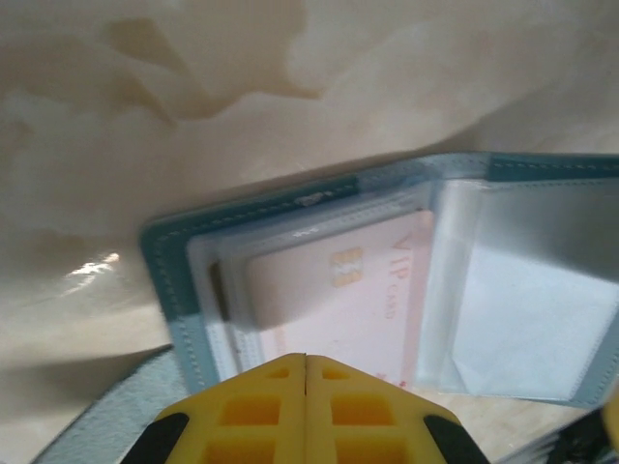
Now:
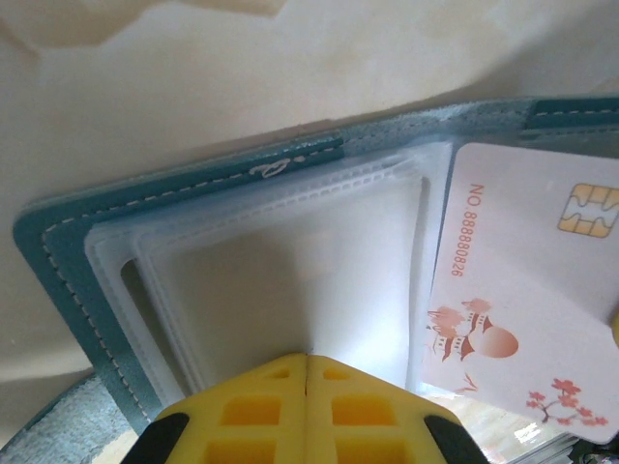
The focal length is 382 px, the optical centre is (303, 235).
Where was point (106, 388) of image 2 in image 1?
[175, 362]
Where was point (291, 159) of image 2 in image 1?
[323, 193]
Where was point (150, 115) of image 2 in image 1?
[235, 161]
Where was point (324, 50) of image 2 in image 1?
[349, 120]
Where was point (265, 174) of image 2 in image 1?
[305, 204]
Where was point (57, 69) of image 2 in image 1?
[184, 132]
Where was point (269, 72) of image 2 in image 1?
[313, 133]
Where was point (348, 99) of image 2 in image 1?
[363, 151]
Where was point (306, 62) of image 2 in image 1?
[337, 127]
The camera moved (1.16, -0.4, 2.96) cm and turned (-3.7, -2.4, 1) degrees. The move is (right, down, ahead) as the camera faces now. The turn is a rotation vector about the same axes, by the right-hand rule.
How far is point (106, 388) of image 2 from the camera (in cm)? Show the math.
Same point in image 1: (175, 362)
Lens distortion: small
With the camera's turn undone = (175, 362) rotated by (3.7, 2.4, -1) degrees = (197, 336)
Disparity in x = 197 − 106 = 91 px
Pixels from centre = 197 − 303 = -106 px
Depth = (focal length × move right − pixels from centre × move ahead) / disparity = (382 × 1.16 − (-106) × 2.96) / 91 = (443.12 − (-313.76)) / 91 = 756.88 / 91 = 8.3 cm
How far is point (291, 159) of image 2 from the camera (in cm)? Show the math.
Same point in image 1: (323, 193)
Lens distortion: small
With the camera's turn undone = (323, 193) rotated by (3.7, 2.4, -1) degrees = (338, 167)
Disparity in x = 338 − 291 = 47 px
Pixels from centre = 338 − 303 = 35 px
Depth = (focal length × move right − pixels from centre × move ahead) / disparity = (382 × 1.16 − 35 × 2.96) / 47 = (443.12 − 103.6) / 47 = 339.52 / 47 = 7.2 cm
